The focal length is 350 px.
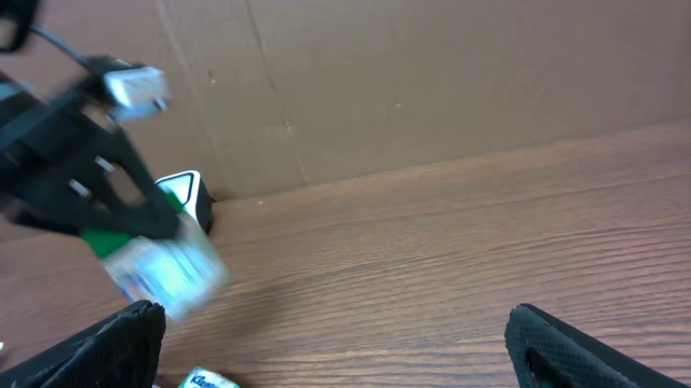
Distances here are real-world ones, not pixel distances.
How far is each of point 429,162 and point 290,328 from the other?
38.7 cm

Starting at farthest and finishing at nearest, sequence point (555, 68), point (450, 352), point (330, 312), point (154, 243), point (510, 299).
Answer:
1. point (555, 68)
2. point (330, 312)
3. point (510, 299)
4. point (450, 352)
5. point (154, 243)

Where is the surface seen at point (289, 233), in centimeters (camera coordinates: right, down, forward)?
(-7.7, 6.0, 51.6)

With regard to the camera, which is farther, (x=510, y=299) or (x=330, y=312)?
(x=330, y=312)

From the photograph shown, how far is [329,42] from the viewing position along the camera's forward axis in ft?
1.772

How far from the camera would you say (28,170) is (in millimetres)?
182

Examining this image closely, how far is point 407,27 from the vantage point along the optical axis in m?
0.522

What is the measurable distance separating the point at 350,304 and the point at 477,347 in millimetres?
127

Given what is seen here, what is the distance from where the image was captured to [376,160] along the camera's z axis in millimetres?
625

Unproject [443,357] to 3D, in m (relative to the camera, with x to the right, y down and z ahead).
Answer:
(0.081, 0.133, 0.280)

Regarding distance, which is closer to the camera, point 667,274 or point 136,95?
point 136,95

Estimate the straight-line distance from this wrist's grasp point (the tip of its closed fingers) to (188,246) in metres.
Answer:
0.180

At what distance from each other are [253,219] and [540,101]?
50.4 centimetres

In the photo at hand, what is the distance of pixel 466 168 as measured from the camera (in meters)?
0.566

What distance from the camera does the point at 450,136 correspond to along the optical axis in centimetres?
59.3

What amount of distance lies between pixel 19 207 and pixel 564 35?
0.639 meters

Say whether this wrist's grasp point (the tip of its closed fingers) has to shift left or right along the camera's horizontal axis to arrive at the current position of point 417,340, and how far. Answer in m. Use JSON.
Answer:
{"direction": "right", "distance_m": 0.064}

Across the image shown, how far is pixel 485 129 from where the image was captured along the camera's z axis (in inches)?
22.92

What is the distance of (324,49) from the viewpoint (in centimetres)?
54.6

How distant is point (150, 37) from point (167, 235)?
0.472 meters

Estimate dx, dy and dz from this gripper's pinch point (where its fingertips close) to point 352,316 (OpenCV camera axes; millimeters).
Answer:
(10, 86, 247)

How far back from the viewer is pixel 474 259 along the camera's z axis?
373mm

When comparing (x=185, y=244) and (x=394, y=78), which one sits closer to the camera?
(x=185, y=244)

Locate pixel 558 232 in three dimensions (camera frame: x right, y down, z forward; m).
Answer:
(0.234, 0.043, 0.377)

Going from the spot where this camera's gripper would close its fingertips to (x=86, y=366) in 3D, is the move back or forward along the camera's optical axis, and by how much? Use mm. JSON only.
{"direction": "back", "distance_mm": 27}

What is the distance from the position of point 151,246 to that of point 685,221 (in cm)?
48.2

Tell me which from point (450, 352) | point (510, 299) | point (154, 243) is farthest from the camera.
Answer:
point (510, 299)
